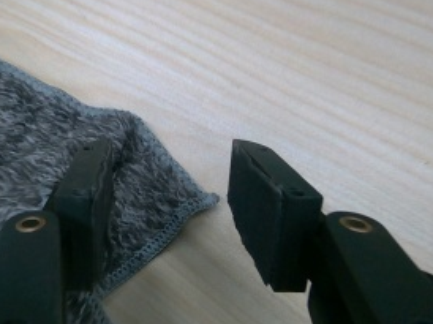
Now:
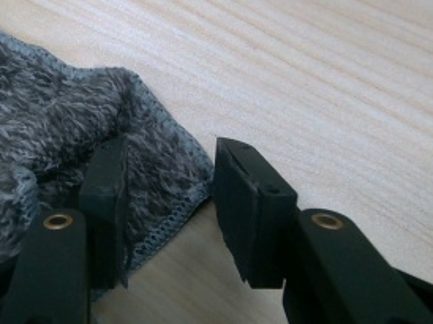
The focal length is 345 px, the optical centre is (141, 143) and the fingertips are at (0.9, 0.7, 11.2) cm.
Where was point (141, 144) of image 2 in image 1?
[140, 172]
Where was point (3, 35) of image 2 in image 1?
[29, 77]
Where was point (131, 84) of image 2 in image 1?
[135, 125]
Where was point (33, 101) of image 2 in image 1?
[53, 134]
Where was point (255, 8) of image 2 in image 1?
[238, 52]
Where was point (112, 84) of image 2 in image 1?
[120, 124]
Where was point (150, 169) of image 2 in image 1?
[146, 192]
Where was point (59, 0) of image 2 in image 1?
[75, 48]
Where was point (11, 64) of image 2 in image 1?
[36, 102]
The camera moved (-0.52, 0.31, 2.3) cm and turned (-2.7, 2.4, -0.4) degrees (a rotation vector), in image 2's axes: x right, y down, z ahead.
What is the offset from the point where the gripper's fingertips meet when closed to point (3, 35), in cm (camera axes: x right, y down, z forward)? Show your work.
In image 1: (29, 77)
Lens distortion: small
With the camera's turn undone = (29, 77) rotated by (2.7, -2.4, 0.4) degrees = (12, 58)
Shift in y = 58 - 35 = 23 px
Pixels from centre = 58 - 143 = -85 px
Depth = (focal length × move down - pixels from centre × move ahead) / shift = (345 × 0.31 - (-85) × 2.3) / 23 = (106.95 - (-195.5)) / 23 = 302.45 / 23 = 13.2 cm
Right of the camera = (x - centre x) × depth / focal length = (3 - 141) × 13.2 / 345 = -5.3 cm
Down from the camera = (y - centre y) × depth / focal length = (35 - 143) × 13.2 / 345 = -4.1 cm
From the fingertips = (right, down, depth) - fingertips = (-5.3, -4.1, 13.2) - (0.9, 0.7, 11.2) = (-6.2, -4.8, 2.0) cm
Is that point where the fingertips would close? no
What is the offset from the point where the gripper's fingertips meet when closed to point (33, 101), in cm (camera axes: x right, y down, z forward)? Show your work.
In image 1: (53, 134)
Lens distortion: small
With the camera's turn undone = (53, 134) rotated by (2.7, -2.4, 0.4) degrees = (37, 117)
Shift in y = 117 - 101 = 16 px
Pixels from centre = 117 - 143 = -26 px
Depth = (focal length × move down - pixels from centre × move ahead) / shift = (345 × 0.31 - (-26) × 2.3) / 16 = (106.95 - (-59.8)) / 16 = 166.75 / 16 = 10.4 cm
Right of the camera = (x - centre x) × depth / focal length = (33 - 141) × 10.4 / 345 = -3.3 cm
Down from the camera = (y - centre y) × depth / focal length = (101 - 143) × 10.4 / 345 = -1.3 cm
From the fingertips = (right, down, depth) - fingertips = (-3.3, -1.3, 10.4) - (0.9, 0.7, 11.2) = (-4.2, -2.0, -0.8) cm
Is that point where the fingertips would close? no
